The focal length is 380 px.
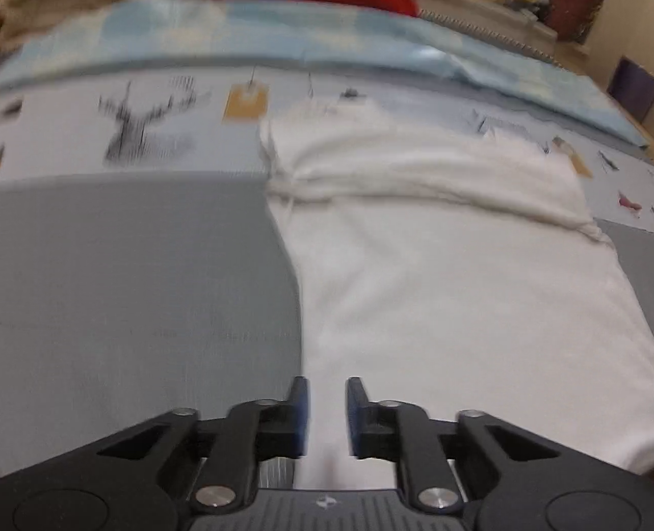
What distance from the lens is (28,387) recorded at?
21.7 cm

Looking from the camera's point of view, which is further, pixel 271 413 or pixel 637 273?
pixel 637 273

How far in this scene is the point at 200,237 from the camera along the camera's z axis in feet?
1.107

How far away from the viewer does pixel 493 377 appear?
285 mm

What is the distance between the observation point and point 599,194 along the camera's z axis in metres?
0.553

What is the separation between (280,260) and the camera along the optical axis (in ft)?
1.097

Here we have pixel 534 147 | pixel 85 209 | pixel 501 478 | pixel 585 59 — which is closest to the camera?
pixel 501 478

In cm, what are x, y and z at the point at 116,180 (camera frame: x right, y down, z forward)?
(-23.5, -9.9, 37.2)

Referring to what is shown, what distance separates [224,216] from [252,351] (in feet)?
0.486

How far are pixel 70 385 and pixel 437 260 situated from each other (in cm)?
33.8

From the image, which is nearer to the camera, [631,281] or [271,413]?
[271,413]

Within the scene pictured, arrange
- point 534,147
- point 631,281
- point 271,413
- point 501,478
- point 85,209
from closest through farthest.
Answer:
1. point 501,478
2. point 271,413
3. point 85,209
4. point 631,281
5. point 534,147

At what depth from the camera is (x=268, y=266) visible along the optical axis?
1.079 ft

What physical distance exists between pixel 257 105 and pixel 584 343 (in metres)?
0.518

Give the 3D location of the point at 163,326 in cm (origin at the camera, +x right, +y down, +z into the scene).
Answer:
(-12.8, 4.6, 27.5)

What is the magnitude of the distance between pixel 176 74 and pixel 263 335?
0.518 meters

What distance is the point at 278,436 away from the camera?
92 mm

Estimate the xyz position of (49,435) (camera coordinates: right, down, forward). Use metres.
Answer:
(-0.202, 0.118, 0.199)

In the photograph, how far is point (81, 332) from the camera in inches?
10.09

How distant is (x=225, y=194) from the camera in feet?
1.243

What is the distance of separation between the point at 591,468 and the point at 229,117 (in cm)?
52.4

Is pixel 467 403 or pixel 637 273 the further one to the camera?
pixel 637 273

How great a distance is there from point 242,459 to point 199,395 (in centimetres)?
19.7
